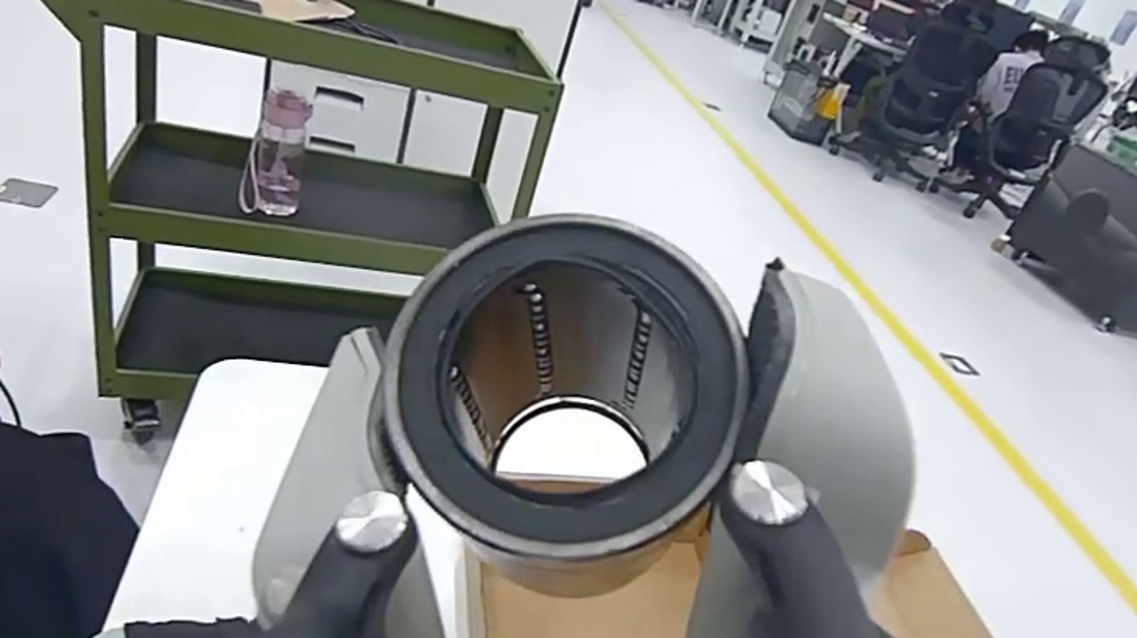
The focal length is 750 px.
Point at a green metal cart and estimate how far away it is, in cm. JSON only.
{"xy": [175, 182], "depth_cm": 123.0}
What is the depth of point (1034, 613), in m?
1.515
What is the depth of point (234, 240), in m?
1.139
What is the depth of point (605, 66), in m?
4.182
